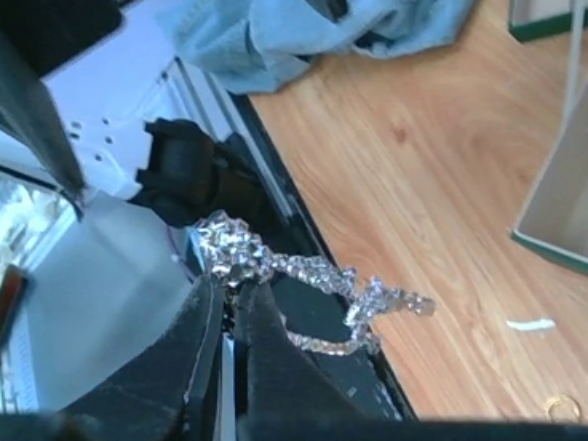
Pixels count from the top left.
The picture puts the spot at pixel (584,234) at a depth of 47 centimeters.
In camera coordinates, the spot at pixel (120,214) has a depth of 90 centimeters.
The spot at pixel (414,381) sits 54 centimeters from the camera.
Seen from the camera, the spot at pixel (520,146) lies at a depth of 53 centimeters.
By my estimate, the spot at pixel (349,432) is 3 centimeters from the camera.
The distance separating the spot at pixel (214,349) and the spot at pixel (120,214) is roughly 83 centimeters.
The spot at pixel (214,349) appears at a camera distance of 10 centimeters.
